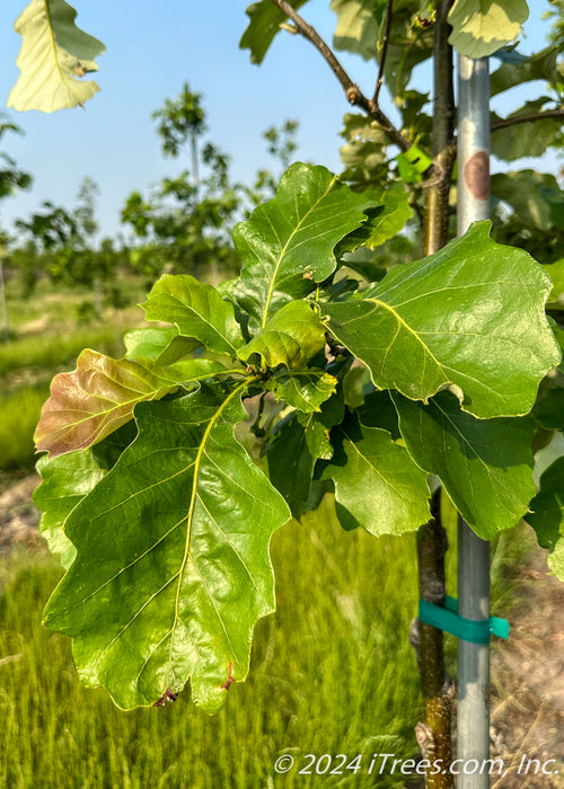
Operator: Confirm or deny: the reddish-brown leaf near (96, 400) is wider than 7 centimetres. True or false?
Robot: False
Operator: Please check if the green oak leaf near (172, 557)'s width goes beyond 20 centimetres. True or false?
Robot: False
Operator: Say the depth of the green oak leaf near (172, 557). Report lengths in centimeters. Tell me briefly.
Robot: The distance between the lens and the green oak leaf near (172, 557) is 39.9 centimetres.
